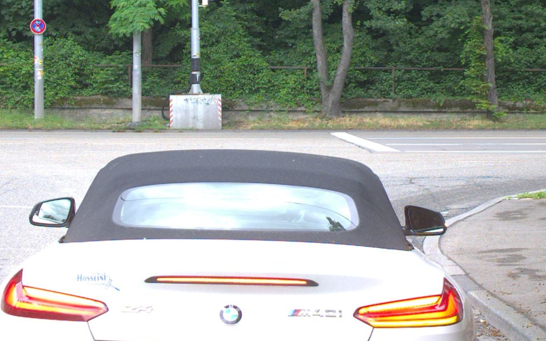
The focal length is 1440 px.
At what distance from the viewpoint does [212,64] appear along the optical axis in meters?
41.1

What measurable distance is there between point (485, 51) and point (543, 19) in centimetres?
240

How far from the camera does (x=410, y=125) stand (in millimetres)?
39729

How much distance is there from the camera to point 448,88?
4171 cm

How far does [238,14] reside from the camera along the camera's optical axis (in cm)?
4126

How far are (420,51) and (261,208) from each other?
120ft

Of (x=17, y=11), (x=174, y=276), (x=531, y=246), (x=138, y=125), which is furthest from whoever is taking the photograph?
(x=17, y=11)

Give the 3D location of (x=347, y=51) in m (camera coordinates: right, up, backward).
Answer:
(2.14, 3.39, -41.44)

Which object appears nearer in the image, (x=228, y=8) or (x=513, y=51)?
(x=513, y=51)

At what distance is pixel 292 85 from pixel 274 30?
2.33m

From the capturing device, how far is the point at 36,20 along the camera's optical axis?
1670 inches

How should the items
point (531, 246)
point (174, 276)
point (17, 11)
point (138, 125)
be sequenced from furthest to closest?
point (17, 11) > point (138, 125) > point (531, 246) > point (174, 276)

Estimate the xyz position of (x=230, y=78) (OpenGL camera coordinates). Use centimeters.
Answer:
(-122, 263, -4131)

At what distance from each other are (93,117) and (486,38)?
11.3m

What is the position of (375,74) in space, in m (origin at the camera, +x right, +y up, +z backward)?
(2.96, 2.74, -41.55)

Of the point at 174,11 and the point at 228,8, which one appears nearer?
the point at 174,11

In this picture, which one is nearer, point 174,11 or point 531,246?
point 531,246

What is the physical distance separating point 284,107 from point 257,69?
4.58ft

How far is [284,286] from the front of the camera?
501 cm

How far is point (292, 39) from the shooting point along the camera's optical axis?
43.8m

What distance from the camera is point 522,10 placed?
41.4m

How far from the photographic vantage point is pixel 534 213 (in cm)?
1735

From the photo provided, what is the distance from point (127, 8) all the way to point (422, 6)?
34.2ft
